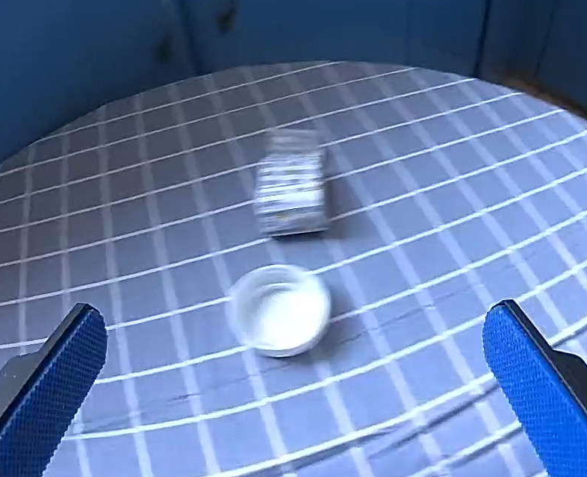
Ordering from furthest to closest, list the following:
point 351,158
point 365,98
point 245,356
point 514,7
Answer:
point 514,7, point 365,98, point 351,158, point 245,356

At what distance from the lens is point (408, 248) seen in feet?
0.71

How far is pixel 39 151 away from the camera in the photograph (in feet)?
0.91

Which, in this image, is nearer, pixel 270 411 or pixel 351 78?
pixel 270 411

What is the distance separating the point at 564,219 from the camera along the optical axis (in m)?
0.22

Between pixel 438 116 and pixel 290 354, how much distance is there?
0.18 m

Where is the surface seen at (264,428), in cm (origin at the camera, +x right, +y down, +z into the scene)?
(-1.2, 7.6, 17.2)

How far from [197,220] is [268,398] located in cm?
10.1

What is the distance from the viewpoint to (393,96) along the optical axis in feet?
0.94

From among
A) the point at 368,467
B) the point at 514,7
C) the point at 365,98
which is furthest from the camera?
the point at 514,7

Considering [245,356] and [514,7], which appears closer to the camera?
[245,356]

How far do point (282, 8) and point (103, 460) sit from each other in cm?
40.5

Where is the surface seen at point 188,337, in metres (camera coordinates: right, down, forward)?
(-0.046, 0.044, 0.197)

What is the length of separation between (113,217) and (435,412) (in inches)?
7.40

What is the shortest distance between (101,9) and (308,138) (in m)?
0.18

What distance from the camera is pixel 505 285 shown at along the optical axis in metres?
0.20

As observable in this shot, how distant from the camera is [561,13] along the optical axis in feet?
3.30

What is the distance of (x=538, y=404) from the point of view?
8.1 centimetres

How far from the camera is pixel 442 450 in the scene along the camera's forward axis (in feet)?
0.53

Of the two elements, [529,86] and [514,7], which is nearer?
[514,7]

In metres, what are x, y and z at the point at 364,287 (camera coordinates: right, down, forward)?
(0.032, 0.022, 0.207)

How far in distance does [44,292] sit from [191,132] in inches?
5.21

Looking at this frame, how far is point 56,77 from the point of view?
276mm
